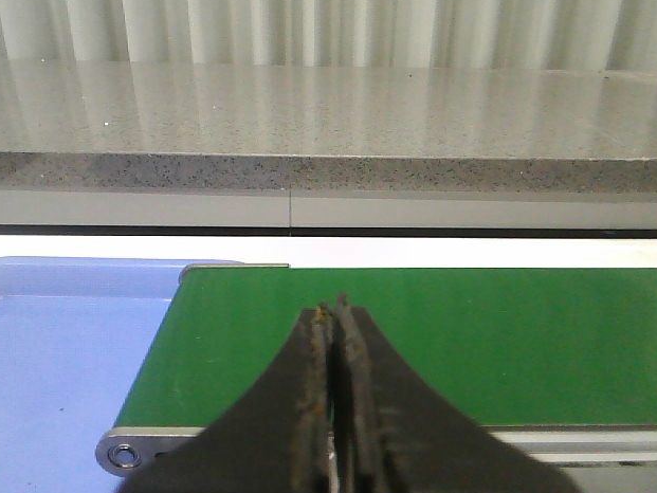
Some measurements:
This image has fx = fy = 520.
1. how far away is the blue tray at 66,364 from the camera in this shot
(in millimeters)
389 mm from the camera.
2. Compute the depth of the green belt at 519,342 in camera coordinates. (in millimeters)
The depth is 313 mm.
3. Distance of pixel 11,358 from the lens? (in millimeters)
The camera is 394 mm from pixel 11,358.
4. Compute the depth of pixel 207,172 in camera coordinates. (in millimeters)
547 mm or so.
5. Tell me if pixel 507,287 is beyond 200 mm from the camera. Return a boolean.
true
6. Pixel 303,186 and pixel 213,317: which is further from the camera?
Pixel 303,186 is the farther one.
